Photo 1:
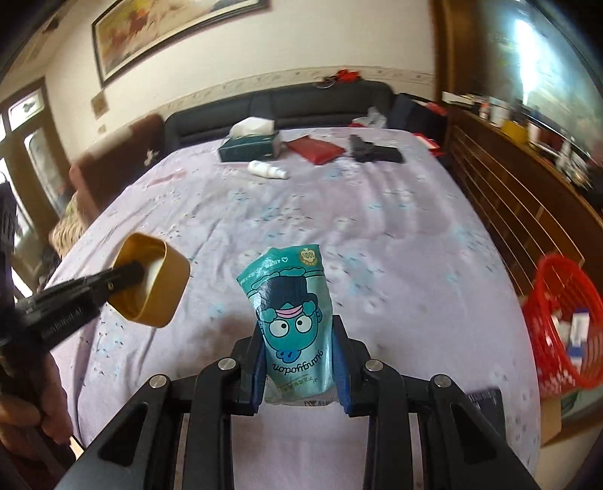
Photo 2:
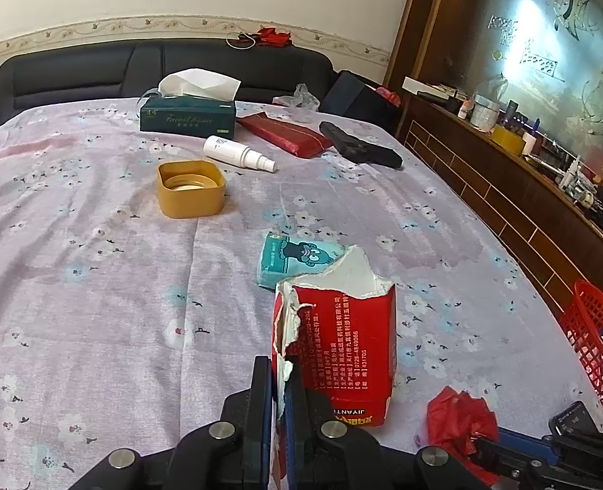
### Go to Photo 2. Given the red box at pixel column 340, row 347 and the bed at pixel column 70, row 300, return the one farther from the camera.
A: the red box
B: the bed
B

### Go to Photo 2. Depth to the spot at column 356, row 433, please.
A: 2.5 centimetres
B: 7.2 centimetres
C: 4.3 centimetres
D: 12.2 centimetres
B

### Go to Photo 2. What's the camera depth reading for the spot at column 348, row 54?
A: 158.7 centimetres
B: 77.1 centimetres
A

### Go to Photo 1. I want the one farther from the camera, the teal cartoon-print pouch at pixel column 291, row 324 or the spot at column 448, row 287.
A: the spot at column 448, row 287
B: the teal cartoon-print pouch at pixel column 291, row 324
A

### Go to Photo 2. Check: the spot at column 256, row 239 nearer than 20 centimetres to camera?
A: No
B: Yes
A

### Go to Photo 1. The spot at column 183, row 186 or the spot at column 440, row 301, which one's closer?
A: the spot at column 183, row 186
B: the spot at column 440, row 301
B

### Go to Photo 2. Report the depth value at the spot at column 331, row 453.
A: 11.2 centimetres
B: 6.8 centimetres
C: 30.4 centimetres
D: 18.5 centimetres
B

